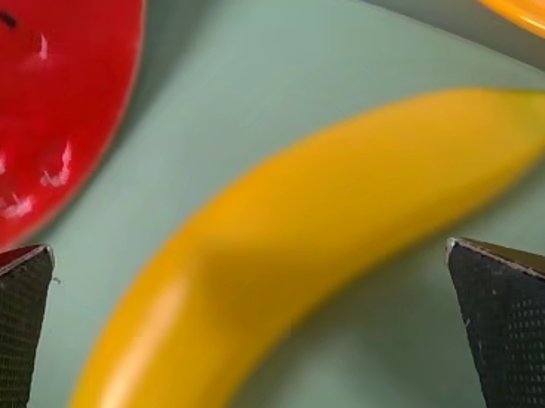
Q1. Range to point (315, 313)?
A1. around 15.1 cm

Q2. Report the depth value at point (245, 48).
A2. around 18.5 cm

Q3. depth from camera for point (324, 126)
A3. around 16.8 cm

Q4. Point (138, 174) or point (18, 48): which one is nearer the camera?
A4. point (18, 48)

